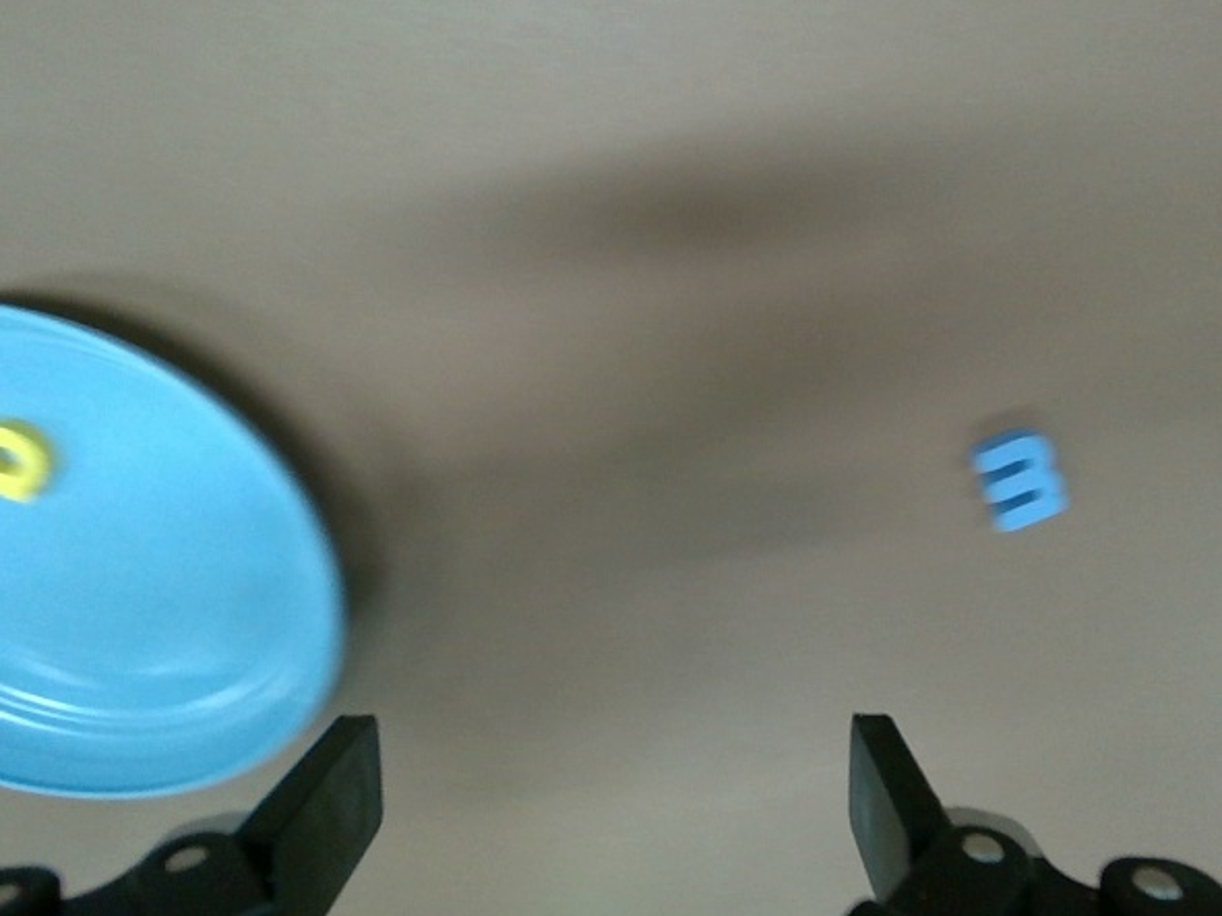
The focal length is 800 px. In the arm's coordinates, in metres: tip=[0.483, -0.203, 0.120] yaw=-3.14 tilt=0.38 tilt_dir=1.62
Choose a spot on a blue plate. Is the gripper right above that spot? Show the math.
Blue plate: at (172, 596)
Going straight down, the gripper lands at: (628, 443)
Offset right in the image ≈ -0.169 m
Offset up in the image ≈ -0.054 m
Image right, in the arm's axes = (cos(yaw), sin(yaw)) = (cos(-3.14), sin(-3.14)) = (-1.000, -0.002)
Image up, in the arm's axes = (-sin(yaw), cos(yaw)) = (0.002, -1.000)
Move = offset right × image right + offset up × image up = -0.169 × (-1.000, -0.002) + (-0.054) × (0.002, -1.000) = (0.169, 0.054) m
New position = tip + move = (0.483, -0.203) + (0.169, 0.054) = (0.652, -0.149) m
Length of the move = √(0.169² + 0.054²) = 0.177 m
Lined up (within 0.02 m)? 0.177 ≥ 0.02, so no
